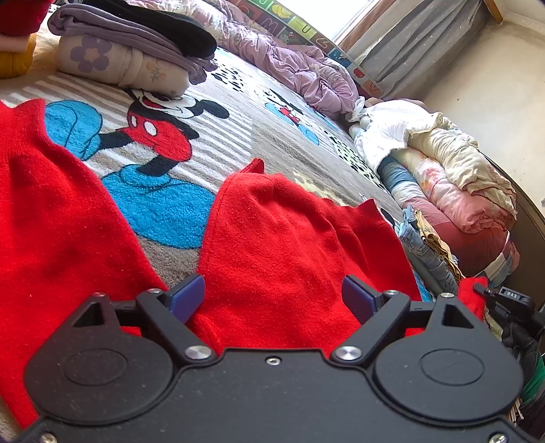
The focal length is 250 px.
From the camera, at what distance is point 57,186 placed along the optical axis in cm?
11.4

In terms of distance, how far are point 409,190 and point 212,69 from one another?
30.28 inches

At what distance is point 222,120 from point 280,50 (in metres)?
1.168

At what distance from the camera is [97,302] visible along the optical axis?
0.078 m

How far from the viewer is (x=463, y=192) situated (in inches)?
26.12

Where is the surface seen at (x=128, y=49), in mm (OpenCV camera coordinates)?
(-185, -217, 230)

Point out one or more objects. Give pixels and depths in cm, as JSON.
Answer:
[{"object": "red garment", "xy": [290, 245], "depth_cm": 24.1}, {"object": "cartoon-printed blanket", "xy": [238, 136], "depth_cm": 36.6}, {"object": "purple quilt", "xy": [300, 72], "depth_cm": 126.3}]

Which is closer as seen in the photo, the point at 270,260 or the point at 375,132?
the point at 270,260

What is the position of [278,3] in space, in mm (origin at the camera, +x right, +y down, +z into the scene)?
(28, -1345, 1155)

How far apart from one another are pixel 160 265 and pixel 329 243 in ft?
0.676

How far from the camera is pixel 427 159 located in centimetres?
84.5

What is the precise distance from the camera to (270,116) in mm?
574

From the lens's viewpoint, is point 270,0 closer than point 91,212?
No

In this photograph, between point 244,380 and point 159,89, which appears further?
point 159,89

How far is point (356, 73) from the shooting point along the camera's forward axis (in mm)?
1525

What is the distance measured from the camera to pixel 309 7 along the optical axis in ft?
4.165

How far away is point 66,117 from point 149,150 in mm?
98

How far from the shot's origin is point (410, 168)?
89.0 centimetres
